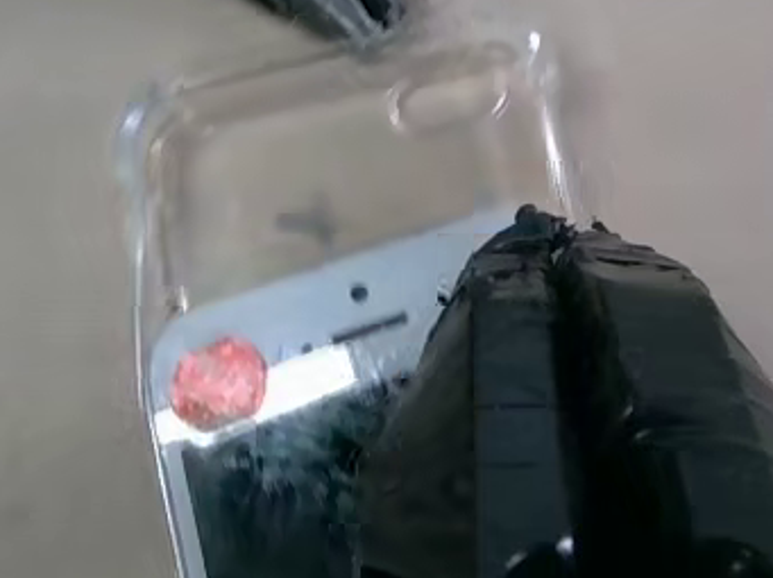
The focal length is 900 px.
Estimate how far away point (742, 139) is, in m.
0.108
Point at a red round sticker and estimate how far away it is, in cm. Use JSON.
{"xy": [218, 388], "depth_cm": 10.1}
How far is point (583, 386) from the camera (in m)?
0.069
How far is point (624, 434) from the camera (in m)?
0.062
